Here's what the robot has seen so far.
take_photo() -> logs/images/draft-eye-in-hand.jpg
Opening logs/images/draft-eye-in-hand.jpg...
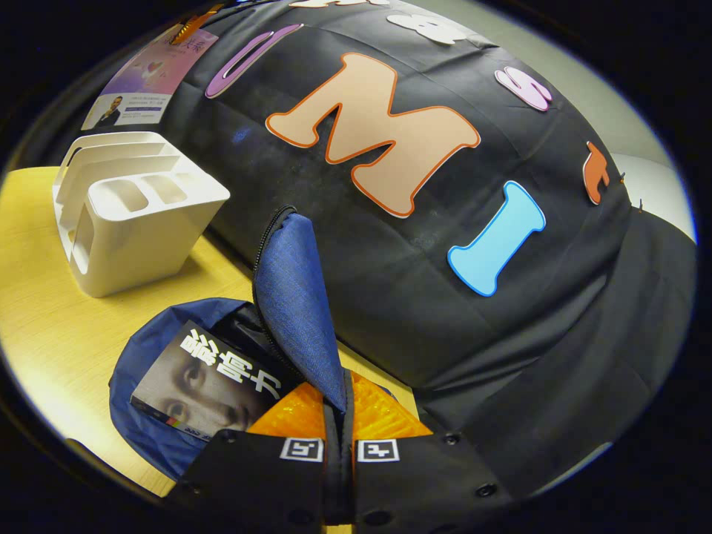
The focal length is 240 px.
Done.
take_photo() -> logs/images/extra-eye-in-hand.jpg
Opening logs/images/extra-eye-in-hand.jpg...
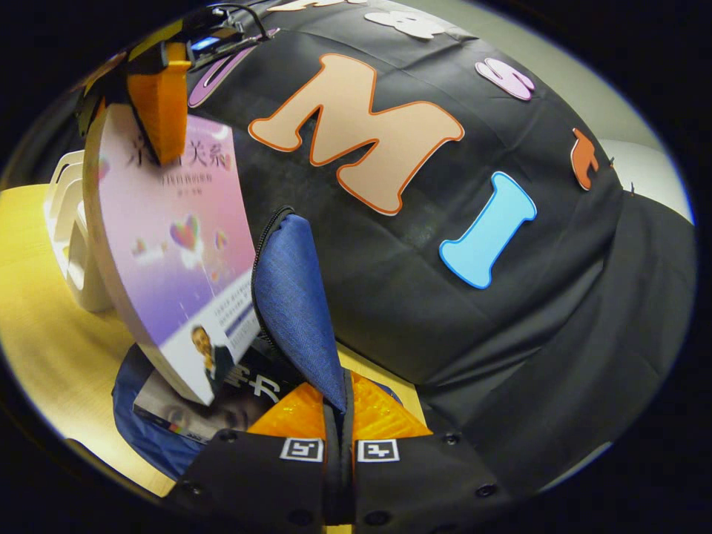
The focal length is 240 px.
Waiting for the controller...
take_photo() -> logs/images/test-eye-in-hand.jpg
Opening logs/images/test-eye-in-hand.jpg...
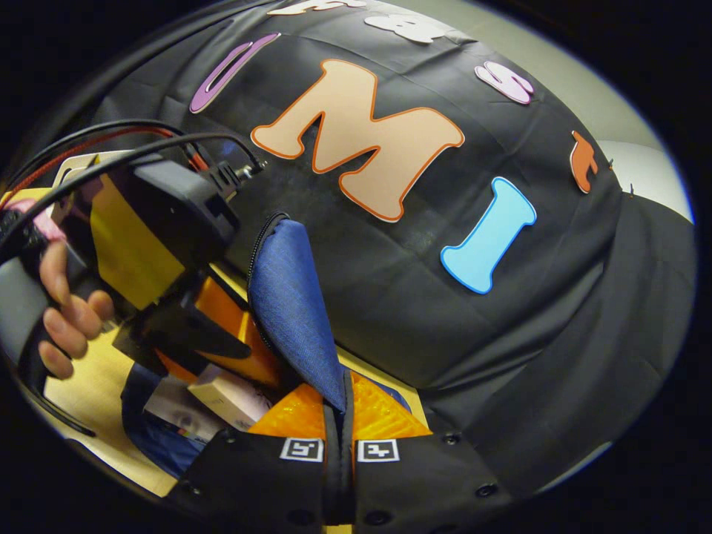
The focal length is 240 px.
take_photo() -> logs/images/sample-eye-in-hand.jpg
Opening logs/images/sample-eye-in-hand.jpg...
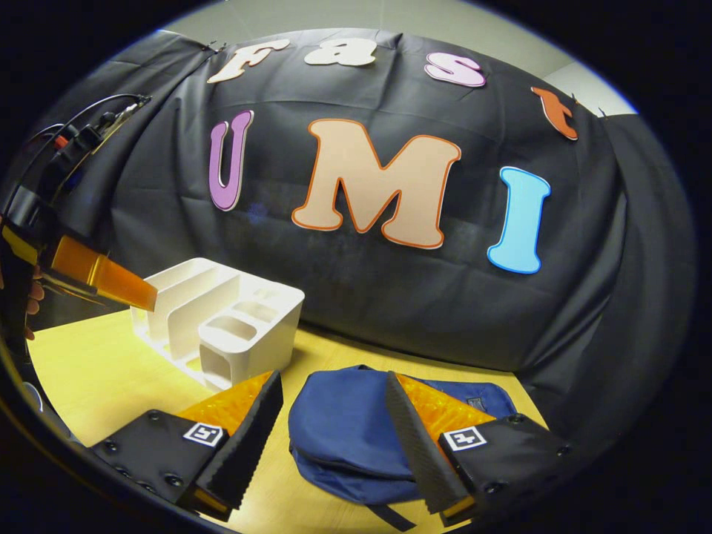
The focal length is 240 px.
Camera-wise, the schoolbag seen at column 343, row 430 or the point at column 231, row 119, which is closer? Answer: schoolbag seen at column 343, row 430
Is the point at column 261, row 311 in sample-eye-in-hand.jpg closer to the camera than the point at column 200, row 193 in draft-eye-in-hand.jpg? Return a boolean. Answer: False
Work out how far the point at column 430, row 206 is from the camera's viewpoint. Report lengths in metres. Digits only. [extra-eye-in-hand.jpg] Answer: 0.442
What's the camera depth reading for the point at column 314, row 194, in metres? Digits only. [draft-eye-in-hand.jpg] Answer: 0.447
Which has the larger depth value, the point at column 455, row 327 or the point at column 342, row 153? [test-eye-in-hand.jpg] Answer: point at column 455, row 327
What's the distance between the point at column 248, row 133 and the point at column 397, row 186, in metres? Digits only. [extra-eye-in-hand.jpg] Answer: 0.340
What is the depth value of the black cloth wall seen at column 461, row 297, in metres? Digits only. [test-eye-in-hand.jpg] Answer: 0.505
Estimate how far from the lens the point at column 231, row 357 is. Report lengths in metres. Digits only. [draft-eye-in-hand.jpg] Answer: 0.219
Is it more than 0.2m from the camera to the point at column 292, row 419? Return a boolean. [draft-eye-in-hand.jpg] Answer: False
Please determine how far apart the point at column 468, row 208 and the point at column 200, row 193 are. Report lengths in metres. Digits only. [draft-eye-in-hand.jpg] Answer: 0.482
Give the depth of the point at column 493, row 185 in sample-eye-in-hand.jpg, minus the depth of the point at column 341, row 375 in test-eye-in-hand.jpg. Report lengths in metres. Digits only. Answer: 0.352
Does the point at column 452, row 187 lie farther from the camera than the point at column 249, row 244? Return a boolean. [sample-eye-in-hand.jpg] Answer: False
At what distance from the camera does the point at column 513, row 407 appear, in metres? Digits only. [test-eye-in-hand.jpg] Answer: 0.527
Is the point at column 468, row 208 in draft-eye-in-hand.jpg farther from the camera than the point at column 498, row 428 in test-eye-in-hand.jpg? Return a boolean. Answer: False
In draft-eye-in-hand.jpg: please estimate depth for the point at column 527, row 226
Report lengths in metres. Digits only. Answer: 0.430
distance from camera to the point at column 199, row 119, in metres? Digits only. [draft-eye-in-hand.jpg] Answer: 0.394
